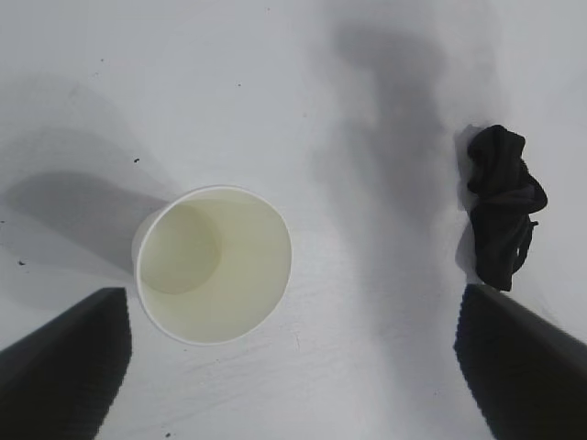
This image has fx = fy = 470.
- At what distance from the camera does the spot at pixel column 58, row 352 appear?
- 88 mm
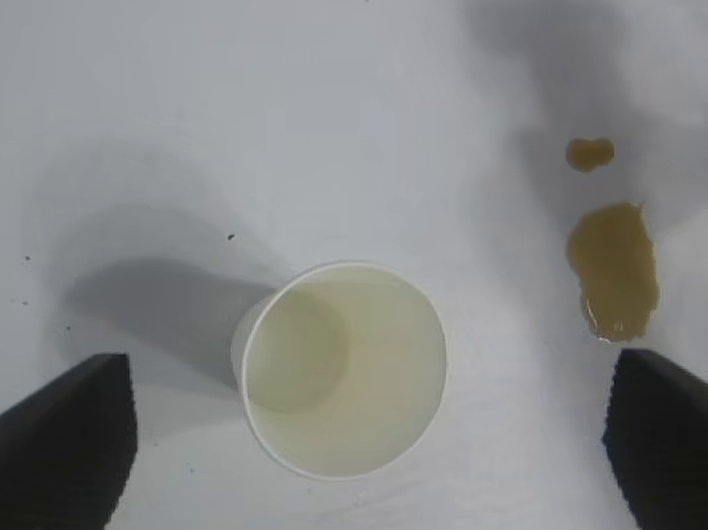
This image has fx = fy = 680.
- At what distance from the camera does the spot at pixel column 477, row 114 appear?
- 335 mm
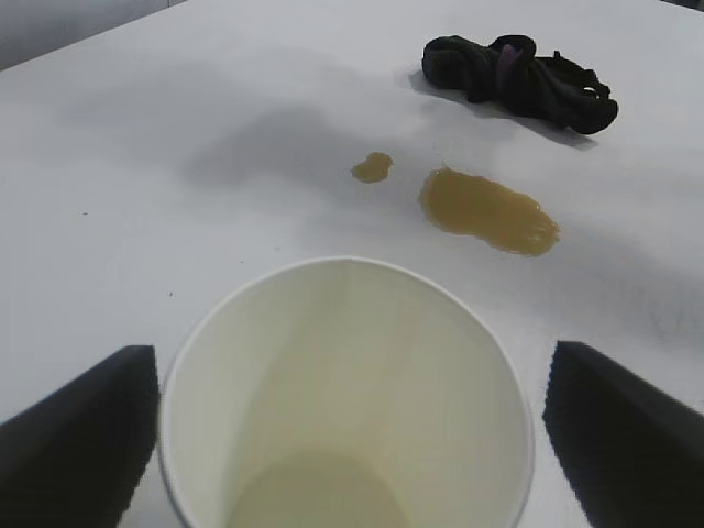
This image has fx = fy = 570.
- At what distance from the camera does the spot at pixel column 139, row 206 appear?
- 274 mm
